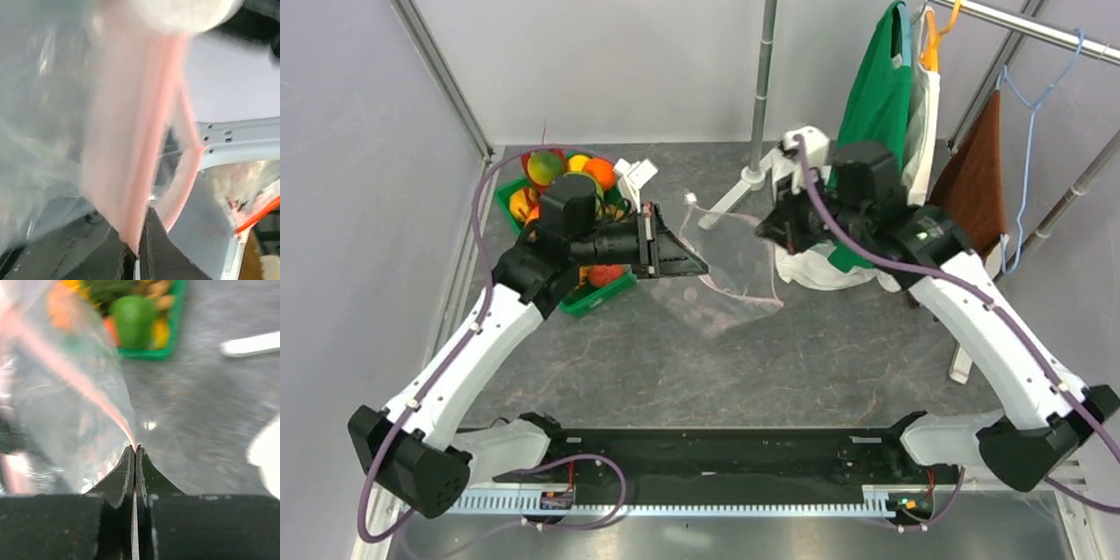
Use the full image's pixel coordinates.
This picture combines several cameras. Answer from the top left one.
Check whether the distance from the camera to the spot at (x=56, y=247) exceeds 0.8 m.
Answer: Nope
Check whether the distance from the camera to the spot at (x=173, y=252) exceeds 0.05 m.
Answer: Yep
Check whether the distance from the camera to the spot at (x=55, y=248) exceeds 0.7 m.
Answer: Nope
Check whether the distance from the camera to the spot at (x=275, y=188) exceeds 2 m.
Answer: Nope
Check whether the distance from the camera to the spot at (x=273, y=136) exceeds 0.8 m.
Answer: Nope
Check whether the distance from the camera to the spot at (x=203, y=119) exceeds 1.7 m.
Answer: Nope
